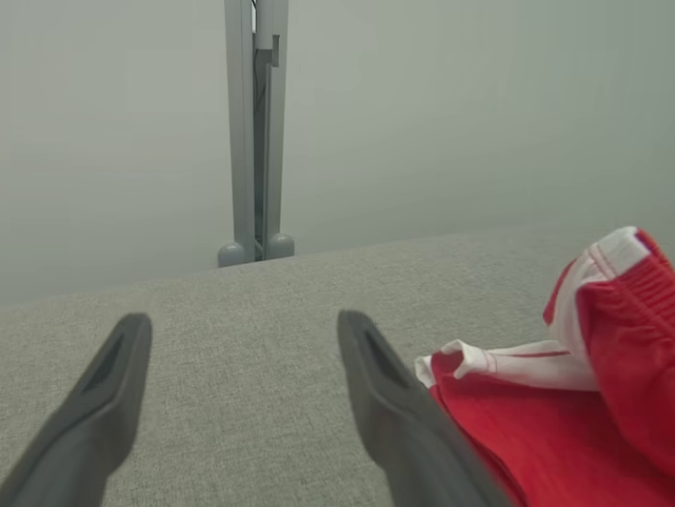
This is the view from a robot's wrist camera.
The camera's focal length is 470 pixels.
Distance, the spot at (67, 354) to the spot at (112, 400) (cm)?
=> About 23.1 cm apart.
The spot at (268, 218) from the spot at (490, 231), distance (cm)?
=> Roughly 32.3 cm.
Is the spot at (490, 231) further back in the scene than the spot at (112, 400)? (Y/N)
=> Y
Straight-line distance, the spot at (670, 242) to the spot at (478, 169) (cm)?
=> That's roughly 33.9 cm.
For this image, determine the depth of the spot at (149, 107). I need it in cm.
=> Close to 53.5 cm.
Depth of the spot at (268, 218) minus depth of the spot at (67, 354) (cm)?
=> Around 42.2 cm deeper.
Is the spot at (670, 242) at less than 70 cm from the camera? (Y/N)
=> Y
